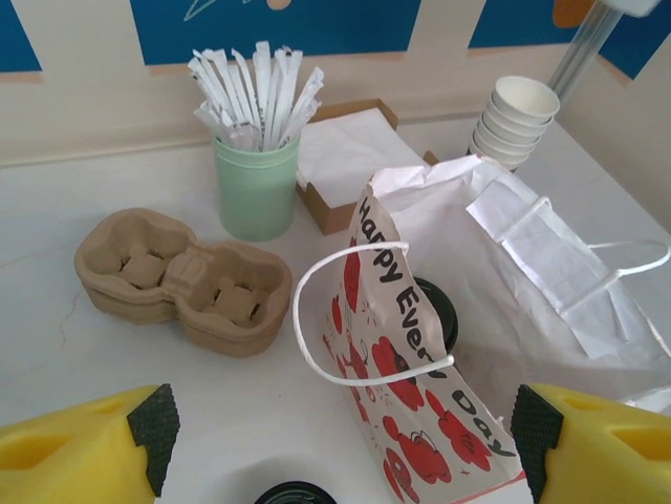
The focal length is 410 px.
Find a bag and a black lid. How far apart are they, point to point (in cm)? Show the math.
Bag: pixel (546, 315), depth ~ 31.3 cm
Black lid: pixel (444, 303), depth ~ 39.6 cm
Difference in the image plane ~ 5.7 cm
Depth difference = 39.6 - 31.3 = 8.3 cm
Distance = sqrt(difference in the image plane**2 + depth difference**2) = sqrt(5.7**2 + 8.3**2) = 10.1 cm
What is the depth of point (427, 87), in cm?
77.8
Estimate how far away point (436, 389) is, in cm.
24.9
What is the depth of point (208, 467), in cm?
39.8
